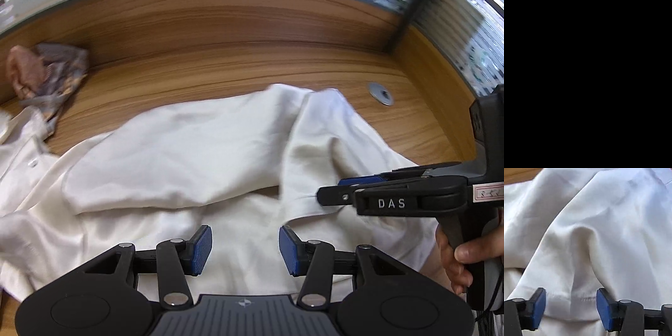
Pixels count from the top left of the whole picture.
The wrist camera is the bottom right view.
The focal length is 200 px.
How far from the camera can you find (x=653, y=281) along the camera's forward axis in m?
0.126

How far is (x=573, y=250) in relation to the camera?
0.132 metres

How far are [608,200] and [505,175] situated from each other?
0.241m

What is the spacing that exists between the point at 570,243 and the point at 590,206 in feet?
0.160

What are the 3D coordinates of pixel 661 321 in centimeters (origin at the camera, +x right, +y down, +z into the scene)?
(3.2, 3.0, 7.9)

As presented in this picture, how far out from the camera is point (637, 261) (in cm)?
12.9

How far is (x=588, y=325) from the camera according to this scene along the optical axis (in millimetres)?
138

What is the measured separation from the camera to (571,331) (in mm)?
138

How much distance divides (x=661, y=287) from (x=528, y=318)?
86mm

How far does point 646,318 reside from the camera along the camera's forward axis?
0.275 feet

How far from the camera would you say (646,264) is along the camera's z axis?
129mm

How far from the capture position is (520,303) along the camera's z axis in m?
0.093

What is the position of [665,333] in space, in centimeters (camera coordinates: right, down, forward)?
(3.2, 3.3, 7.3)

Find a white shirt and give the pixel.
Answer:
(601, 231)
